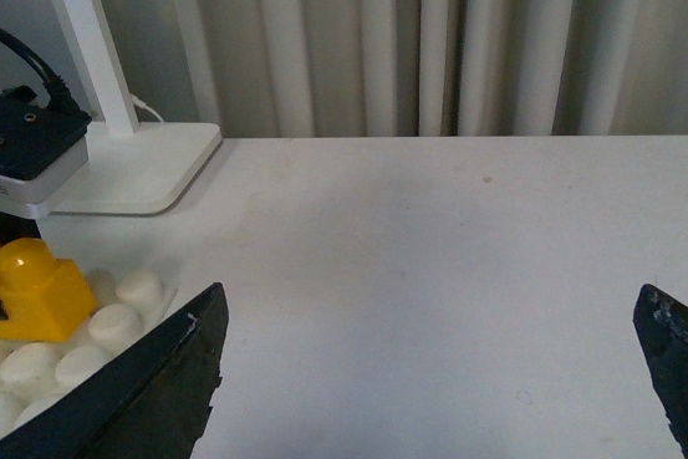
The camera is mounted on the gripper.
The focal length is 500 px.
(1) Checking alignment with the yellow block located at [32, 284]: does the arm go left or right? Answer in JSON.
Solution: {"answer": "left"}
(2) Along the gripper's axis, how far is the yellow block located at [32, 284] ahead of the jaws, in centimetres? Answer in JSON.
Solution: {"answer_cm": 12.3}
